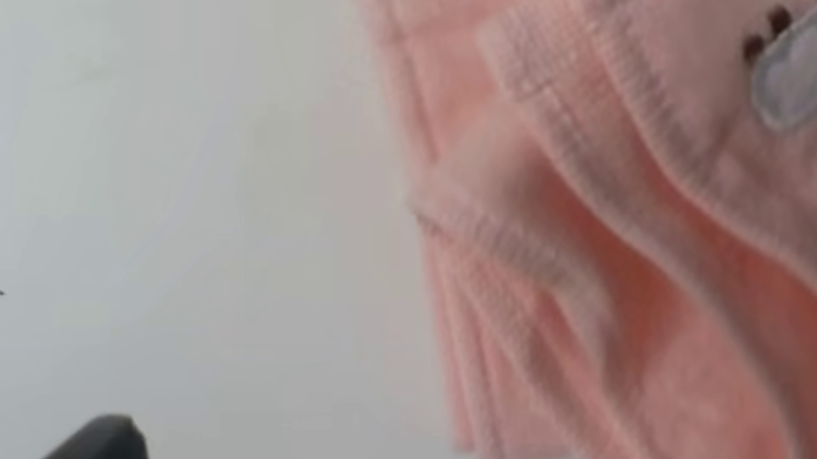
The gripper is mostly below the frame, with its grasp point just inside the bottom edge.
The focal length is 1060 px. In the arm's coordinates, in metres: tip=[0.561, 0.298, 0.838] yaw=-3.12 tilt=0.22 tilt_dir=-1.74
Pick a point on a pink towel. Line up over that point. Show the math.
Pink towel: at (671, 229)
Where the gripper would land: (449, 261)
Error right in the image ≈ 0.041 m
Error up in the image ≈ 0.008 m
Image right, in the arm's axes = (cos(yaw), sin(yaw)) = (cos(-3.12), sin(-3.12)) = (-1.000, -0.022)
Image up, in the arm's axes = (-sin(yaw), cos(yaw)) = (0.022, -1.000)
Move = error right · image right + error up · image up = 0.041 · (-1.000, -0.022) + 0.008 · (0.022, -1.000) = (-0.041, -0.009) m
Goal = tip + move = (0.561, 0.298) + (-0.041, -0.009) = (0.520, 0.289) m
Distance to move = √((-0.041)² + (-0.009)²) = 0.042 m
Lined up before moving (within 0.02 m)? 0.042 ≥ 0.02, so no
